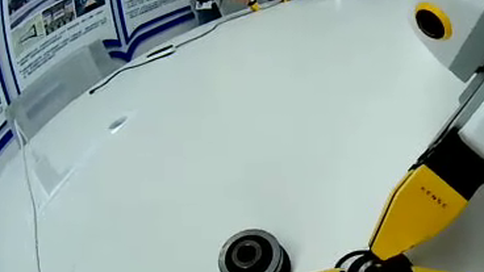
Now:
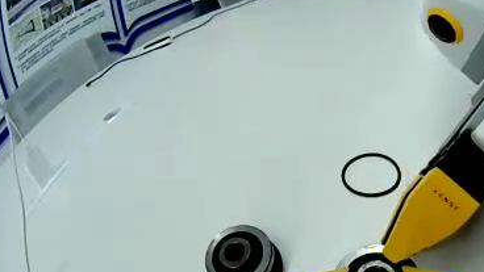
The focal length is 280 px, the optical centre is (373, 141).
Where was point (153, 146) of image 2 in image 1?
[161, 155]
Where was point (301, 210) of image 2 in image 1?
[307, 216]
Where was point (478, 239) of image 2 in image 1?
[470, 241]
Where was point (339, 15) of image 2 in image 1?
[340, 26]
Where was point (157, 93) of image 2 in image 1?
[162, 103]
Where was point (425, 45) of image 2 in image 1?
[423, 56]
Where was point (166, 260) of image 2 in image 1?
[179, 263]
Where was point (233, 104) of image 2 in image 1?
[239, 115]
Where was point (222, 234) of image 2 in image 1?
[233, 238]
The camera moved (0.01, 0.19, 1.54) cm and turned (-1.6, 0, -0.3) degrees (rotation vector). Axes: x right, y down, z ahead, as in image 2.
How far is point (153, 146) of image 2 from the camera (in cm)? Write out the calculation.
Same point in image 1: (161, 155)
Lens distortion: too large to triangulate
Estimated depth ≈ 24.0 cm
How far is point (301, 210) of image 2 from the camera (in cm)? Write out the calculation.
Same point in image 1: (307, 216)
Lens distortion: small
With the camera's turn undone = (307, 216) rotated by (1.6, 0, 0.3) degrees = (307, 207)
Parallax in x = 307 - 301 = 6 px, too small to triangulate
Estimated depth ≈ 17.7 cm
